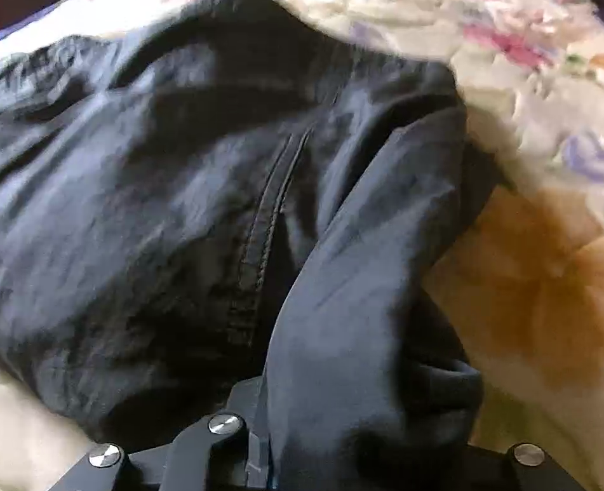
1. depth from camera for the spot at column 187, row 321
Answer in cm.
13.7 cm
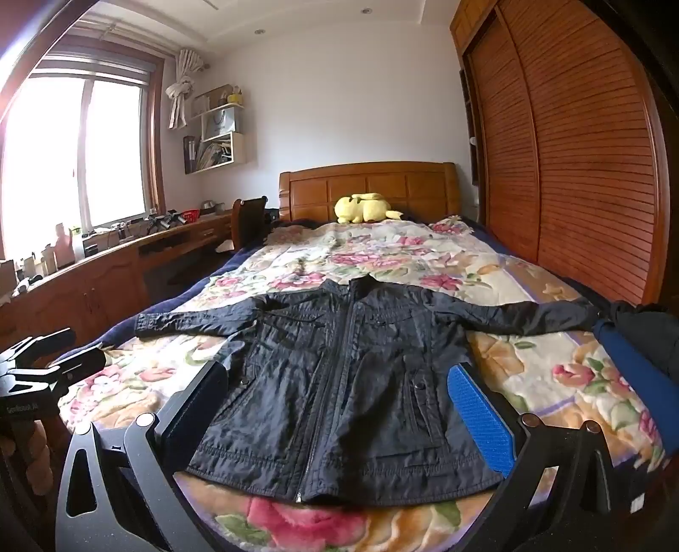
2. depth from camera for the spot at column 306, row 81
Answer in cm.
171.1 cm
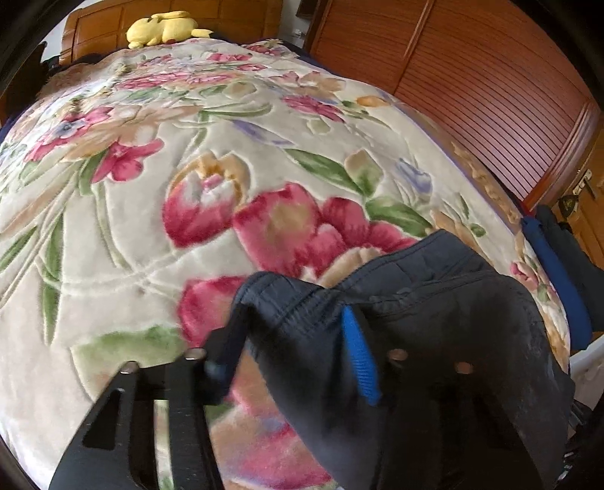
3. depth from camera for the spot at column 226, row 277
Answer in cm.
16.1 cm
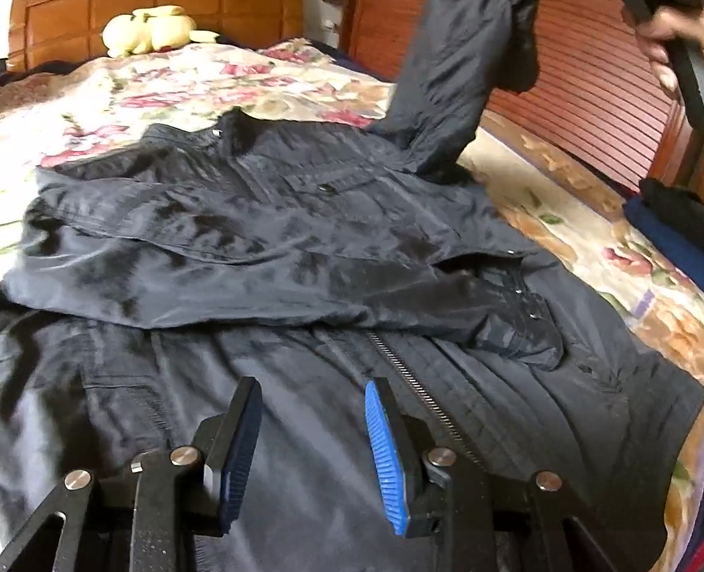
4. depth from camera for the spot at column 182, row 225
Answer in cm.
28.2 cm
